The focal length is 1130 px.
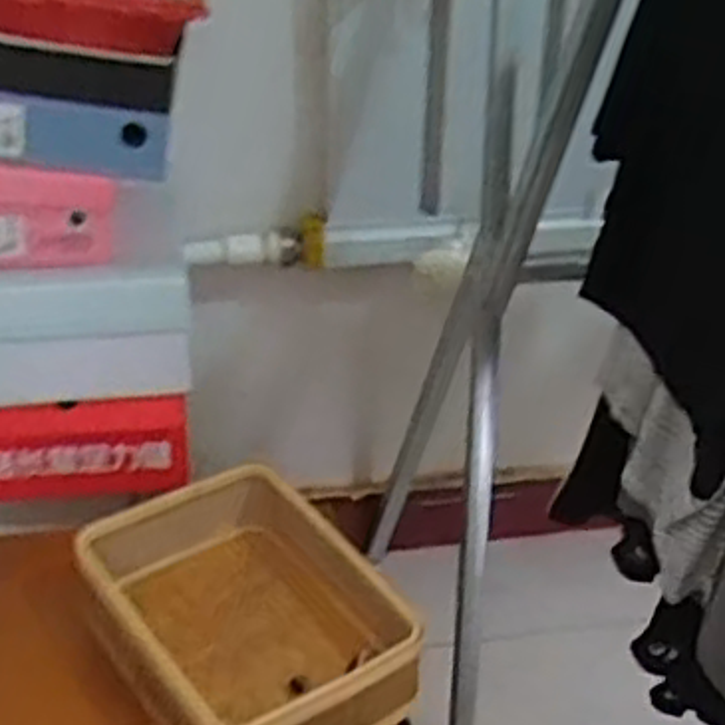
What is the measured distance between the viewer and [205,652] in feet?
3.304

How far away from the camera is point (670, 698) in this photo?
116.1cm

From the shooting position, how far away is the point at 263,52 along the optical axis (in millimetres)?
1337

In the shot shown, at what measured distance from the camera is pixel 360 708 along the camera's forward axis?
0.901 meters

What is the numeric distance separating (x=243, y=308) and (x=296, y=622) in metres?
0.570

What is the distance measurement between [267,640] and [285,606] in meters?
0.035

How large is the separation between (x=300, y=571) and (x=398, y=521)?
2.203ft

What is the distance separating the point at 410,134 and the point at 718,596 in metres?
0.713

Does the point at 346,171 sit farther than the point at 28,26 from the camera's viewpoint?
Yes

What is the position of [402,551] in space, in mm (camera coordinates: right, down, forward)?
(63, 296, 1756)

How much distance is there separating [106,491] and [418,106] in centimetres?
58.9

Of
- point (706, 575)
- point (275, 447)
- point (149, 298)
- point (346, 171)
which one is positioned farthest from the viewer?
point (275, 447)

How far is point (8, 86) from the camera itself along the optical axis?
3.386ft

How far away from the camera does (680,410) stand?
994 mm

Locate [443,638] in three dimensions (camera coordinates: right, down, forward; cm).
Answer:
(11.7, 39.6, 160.0)

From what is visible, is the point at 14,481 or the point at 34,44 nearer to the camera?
the point at 34,44

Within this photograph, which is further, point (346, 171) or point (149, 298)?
point (346, 171)

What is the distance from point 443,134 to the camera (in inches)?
55.00

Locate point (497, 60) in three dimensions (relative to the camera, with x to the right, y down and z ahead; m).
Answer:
(0.149, -0.332, 1.239)

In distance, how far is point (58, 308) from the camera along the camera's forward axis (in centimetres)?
108.3

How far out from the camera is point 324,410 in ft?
5.259

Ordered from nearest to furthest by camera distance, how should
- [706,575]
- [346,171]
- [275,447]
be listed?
1. [706,575]
2. [346,171]
3. [275,447]

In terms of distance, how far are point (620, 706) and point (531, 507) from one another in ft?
1.110
